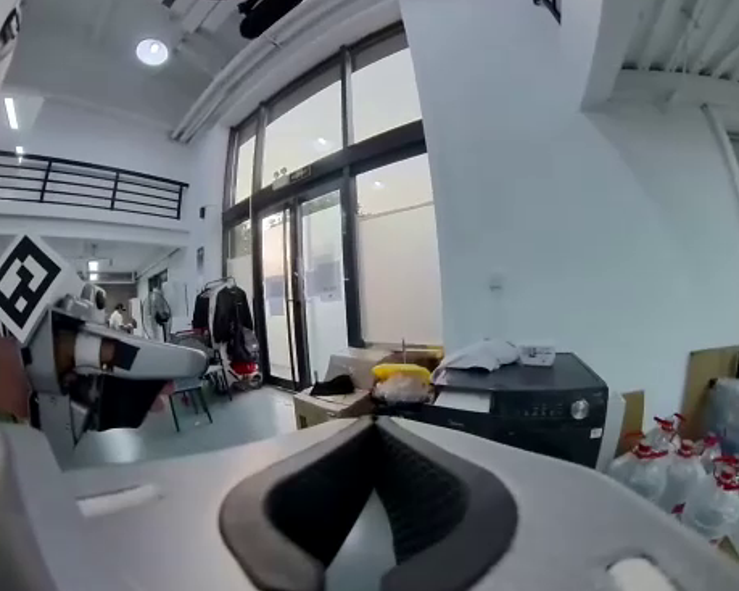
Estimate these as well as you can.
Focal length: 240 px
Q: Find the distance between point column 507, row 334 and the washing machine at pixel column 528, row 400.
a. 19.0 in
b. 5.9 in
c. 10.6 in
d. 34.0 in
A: d.
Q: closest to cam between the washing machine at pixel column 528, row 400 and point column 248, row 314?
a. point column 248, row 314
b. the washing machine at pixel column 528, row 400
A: b.
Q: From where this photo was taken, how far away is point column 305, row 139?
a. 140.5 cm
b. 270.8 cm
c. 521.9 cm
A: b.
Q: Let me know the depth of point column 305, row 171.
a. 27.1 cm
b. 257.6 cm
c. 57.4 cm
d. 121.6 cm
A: b.
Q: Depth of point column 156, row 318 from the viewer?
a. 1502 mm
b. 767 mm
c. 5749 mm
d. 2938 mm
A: d.
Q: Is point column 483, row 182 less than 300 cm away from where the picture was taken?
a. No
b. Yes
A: b.
